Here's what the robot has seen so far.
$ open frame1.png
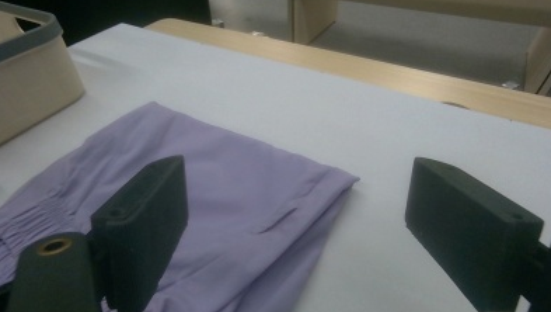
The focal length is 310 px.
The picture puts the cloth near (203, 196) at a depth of 238 millimeters.
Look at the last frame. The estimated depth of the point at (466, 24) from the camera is 2061 millimeters.
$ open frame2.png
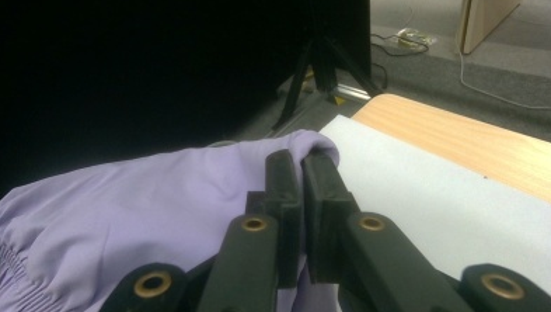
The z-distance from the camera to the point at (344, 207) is 77 millimeters.
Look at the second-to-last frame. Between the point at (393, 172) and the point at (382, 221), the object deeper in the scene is the point at (393, 172).
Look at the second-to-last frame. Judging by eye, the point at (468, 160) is 265 millimeters from the camera.
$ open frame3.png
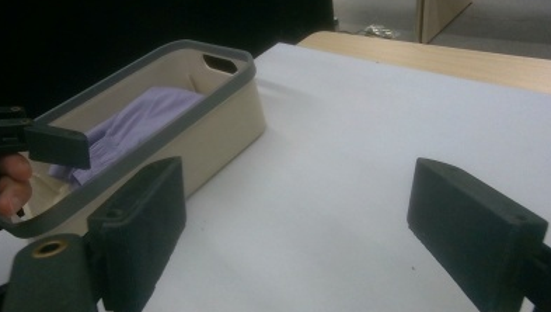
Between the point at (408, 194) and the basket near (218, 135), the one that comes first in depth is the point at (408, 194).
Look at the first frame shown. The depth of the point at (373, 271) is 199 millimeters.
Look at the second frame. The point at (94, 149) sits 955 millimeters from the camera.
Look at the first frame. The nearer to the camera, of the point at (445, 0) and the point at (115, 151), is the point at (115, 151).
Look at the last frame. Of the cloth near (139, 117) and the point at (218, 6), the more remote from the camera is the point at (218, 6).
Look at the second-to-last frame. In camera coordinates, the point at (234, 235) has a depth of 66 millimeters.
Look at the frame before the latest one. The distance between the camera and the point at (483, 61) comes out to 1449 millimeters.
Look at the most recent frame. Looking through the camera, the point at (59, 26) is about 837 millimeters away.
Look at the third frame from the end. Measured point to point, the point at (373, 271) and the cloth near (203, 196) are 133 millimeters apart.
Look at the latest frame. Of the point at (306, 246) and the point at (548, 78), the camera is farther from the point at (548, 78).
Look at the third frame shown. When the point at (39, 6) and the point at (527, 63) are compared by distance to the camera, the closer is the point at (527, 63).
